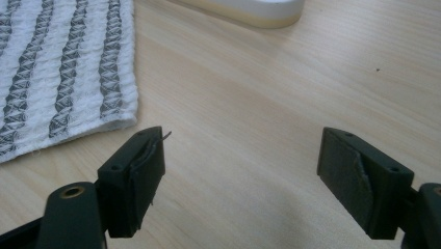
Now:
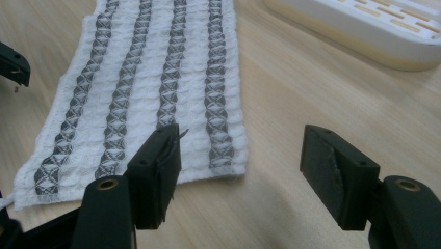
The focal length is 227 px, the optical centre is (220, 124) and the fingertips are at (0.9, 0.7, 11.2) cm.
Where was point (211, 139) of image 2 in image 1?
[105, 98]
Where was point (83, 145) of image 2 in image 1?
out of view
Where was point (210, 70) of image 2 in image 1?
[107, 47]
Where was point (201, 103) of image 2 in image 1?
[96, 72]
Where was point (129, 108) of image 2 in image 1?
[30, 87]
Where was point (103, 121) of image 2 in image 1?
[2, 101]
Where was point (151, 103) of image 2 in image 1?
[52, 81]
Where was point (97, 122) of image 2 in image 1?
out of view
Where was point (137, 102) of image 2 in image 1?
[39, 81]
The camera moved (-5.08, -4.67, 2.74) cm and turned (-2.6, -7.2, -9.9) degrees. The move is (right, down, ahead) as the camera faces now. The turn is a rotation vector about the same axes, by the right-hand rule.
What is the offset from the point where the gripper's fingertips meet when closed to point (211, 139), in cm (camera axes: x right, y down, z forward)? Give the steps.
In image 1: (105, 98)
Lens distortion: small
Corrected for the turn = (105, 98) rotated by (2.6, 7.2, 9.9) degrees = (145, 73)
Parallax in x = 145 - 211 = -66 px
Pixels from centre = 145 - 220 = -75 px
Depth = (focal length × move right - pixels from centre × move ahead) / parallax = (227 × (-5.08) - (-75) × 2.74) / (-66) = (-1153.16 - (-205.5)) / (-66) = -947.66 / (-66) = 14.4 cm
Right of the camera = (x - centre x) × depth / focal length = (211 - 220) × 14.4 / 227 = -0.6 cm
Down from the camera = (y - centre y) × depth / focal length = (139 - 124) × 14.4 / 227 = 1.0 cm
From the fingertips = (right, down, depth) - fingertips = (-0.6, 1.0, 14.4) - (0.9, 0.7, 11.2) = (-1.5, 0.3, 3.2) cm
Between the fingers? no
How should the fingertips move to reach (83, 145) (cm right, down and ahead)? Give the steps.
In image 1: out of view, so can't triangulate
Estimated depth ≈ 14.1 cm
Right of the camera = (x - centre x) × depth / focal length = (83 - 220) × 14.1 / 227 = -8.5 cm
Down from the camera = (y - centre y) × depth / focal length = (145 - 124) × 14.1 / 227 = 1.3 cm
From the fingertips = (right, down, depth) - fingertips = (-8.5, 1.3, 14.1) - (0.9, 0.7, 11.2) = (-9.4, 0.6, 2.9) cm
Between the fingers? no
